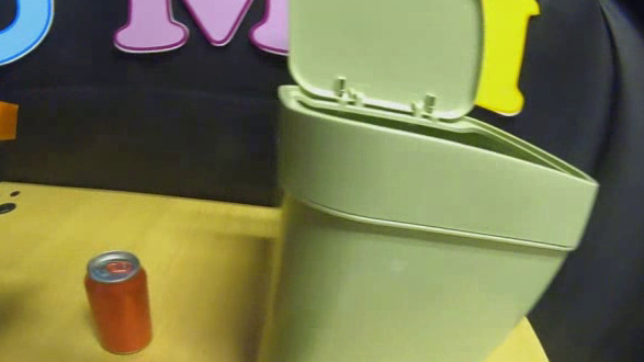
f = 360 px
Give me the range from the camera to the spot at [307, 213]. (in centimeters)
I'd say 17cm.
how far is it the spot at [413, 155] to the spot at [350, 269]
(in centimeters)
Around 7cm, point to point.
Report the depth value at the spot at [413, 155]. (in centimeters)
The camera is 15cm from the spot at [413, 155].
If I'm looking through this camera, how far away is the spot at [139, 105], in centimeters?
That's 52cm.
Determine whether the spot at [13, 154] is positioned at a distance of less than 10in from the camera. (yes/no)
no
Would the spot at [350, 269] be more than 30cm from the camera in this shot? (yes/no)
no
